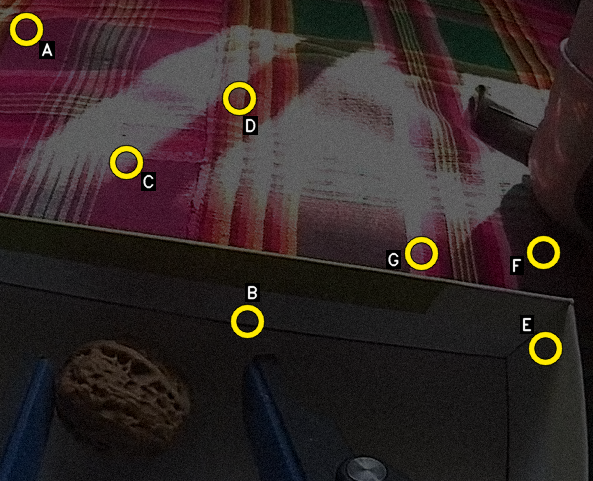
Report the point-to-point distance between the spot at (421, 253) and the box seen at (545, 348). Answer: About 5.3 cm
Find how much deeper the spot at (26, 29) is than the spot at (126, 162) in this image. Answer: About 3.4 cm
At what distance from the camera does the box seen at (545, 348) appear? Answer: About 13.2 cm
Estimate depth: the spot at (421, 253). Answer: About 17.0 cm
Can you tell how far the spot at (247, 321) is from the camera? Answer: About 14.2 cm
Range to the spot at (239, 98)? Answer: About 19.7 cm
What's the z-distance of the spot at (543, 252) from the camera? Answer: About 17.9 cm
